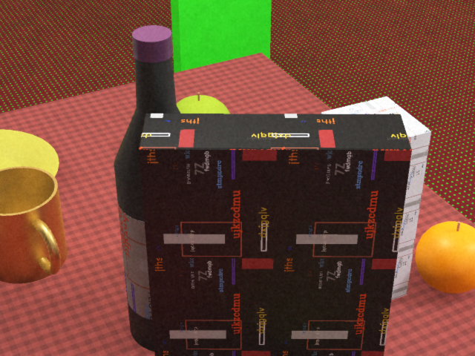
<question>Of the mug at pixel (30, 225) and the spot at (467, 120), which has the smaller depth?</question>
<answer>Looks like the mug at pixel (30, 225).</answer>
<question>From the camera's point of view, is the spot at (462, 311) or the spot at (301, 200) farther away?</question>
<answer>That's the spot at (462, 311).</answer>
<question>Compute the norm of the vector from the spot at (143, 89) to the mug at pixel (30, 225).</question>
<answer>It's about 9.6 inches.</answer>
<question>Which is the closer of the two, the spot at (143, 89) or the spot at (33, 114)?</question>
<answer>That's the spot at (143, 89).</answer>
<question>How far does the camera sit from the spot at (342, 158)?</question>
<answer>About 22.8 inches.</answer>
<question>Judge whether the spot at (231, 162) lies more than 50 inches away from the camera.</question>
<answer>no</answer>
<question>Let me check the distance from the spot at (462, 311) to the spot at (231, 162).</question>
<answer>Looks like 14.0 inches.</answer>
